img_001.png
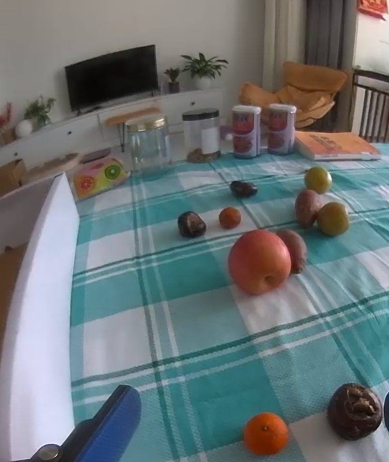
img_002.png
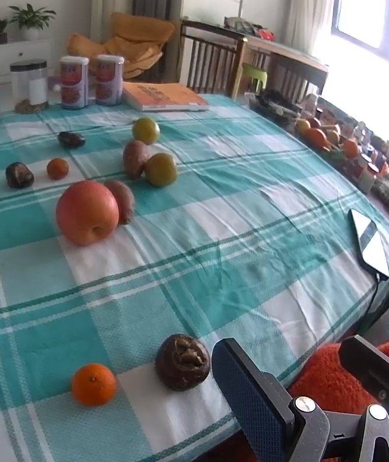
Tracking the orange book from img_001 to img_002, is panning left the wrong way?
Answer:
No
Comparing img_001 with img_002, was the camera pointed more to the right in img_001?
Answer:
No
